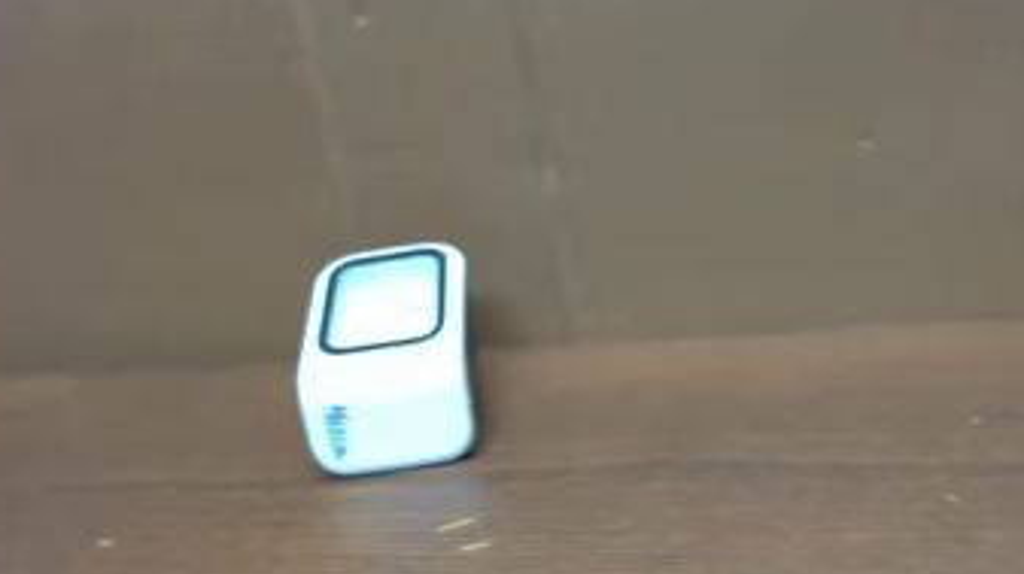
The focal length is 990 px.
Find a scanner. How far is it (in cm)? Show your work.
Position in the image: (387, 359)
Endpoints: (300, 366), (473, 353)
Span in the image = √((473 - 300)² + (366 - 353)²) = 173 px
Physical span ≈ 9.4 cm
Distance from the camera = focal length × physical span / span in the image = 990 × 9.4 / 173 = 53.8 cm
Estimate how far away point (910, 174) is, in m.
0.57
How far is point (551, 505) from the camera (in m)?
0.48
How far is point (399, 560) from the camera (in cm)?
45.9
